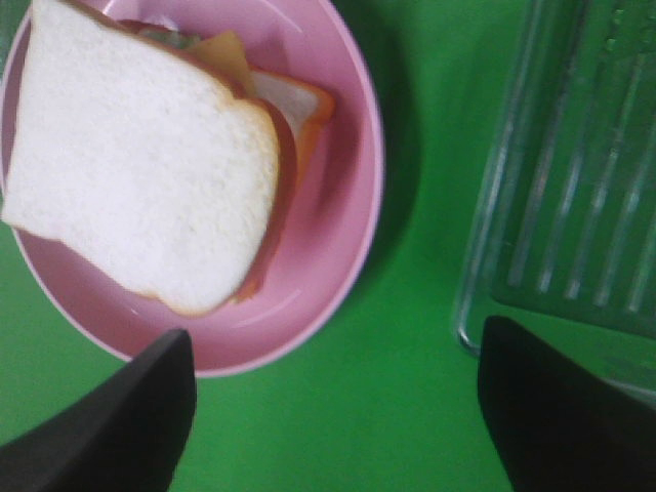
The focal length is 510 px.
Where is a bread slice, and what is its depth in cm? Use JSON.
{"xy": [158, 173], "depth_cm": 20.7}
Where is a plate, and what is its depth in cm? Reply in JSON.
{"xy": [297, 38], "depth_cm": 22.4}
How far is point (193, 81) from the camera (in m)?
0.194
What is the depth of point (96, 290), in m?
0.277
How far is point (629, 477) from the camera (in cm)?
6.5
